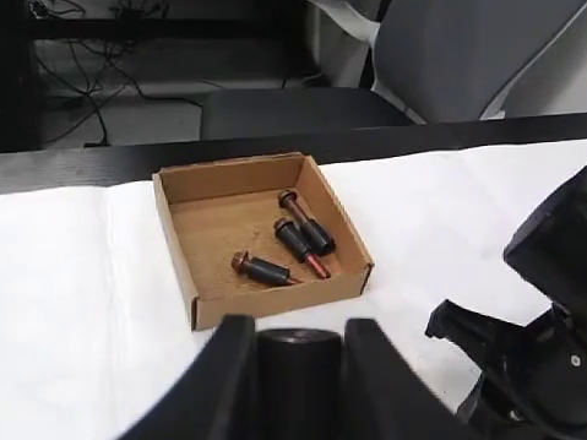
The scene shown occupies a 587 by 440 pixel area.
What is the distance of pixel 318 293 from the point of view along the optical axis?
0.500m

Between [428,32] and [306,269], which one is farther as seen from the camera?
[428,32]

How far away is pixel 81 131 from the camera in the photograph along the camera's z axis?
1.854 meters

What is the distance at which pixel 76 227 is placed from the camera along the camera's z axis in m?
0.544

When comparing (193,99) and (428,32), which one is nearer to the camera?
(428,32)

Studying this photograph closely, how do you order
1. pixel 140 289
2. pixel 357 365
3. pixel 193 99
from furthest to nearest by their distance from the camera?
pixel 193 99 > pixel 140 289 > pixel 357 365

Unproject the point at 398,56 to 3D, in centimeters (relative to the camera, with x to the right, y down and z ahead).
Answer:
(21.9, -34.0, 125.0)

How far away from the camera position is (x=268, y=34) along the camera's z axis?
7.710 ft

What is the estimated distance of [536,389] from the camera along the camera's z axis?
36.2 cm

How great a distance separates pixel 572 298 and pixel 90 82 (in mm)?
1994

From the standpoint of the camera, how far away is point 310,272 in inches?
21.15

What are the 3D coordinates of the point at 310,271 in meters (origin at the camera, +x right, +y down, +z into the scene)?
(0.015, 0.046, 0.538)

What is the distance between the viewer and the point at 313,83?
2106mm

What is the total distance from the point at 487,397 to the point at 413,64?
3.026 ft

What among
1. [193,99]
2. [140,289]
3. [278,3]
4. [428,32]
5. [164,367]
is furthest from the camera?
[278,3]

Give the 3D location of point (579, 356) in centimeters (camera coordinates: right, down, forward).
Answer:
(15.4, 7.3, 33.1)

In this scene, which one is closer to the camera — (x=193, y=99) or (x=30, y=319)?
(x=30, y=319)

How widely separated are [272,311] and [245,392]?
0.400 metres

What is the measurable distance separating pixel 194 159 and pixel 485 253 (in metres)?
0.310

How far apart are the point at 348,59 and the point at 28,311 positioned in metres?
1.503

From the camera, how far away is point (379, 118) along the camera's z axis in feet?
4.272

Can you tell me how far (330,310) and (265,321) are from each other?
0.186 feet

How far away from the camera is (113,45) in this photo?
7.327 ft
